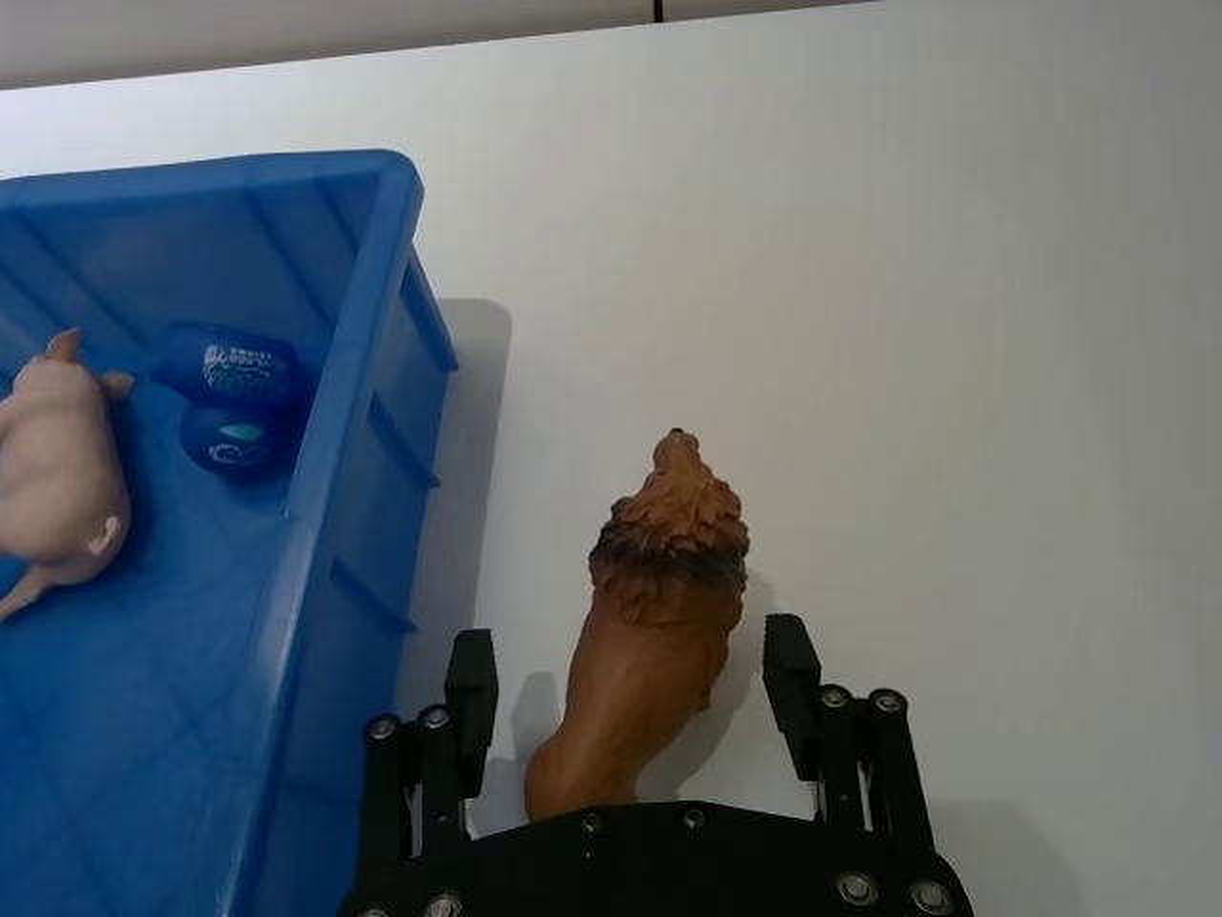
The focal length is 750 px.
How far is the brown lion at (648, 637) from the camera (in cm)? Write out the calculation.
Physical span ≈ 3.1 cm
Opposite edges: (585, 619), (726, 660)
Span in the image = √((726 − 585)² + (660 − 619)²) = 147 px
Distance = focal length × physical span / span in the image = 750 × 3.1 / 147 = 15.8 cm
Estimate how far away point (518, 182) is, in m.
0.314
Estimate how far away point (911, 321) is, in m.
0.253
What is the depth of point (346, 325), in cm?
18.3
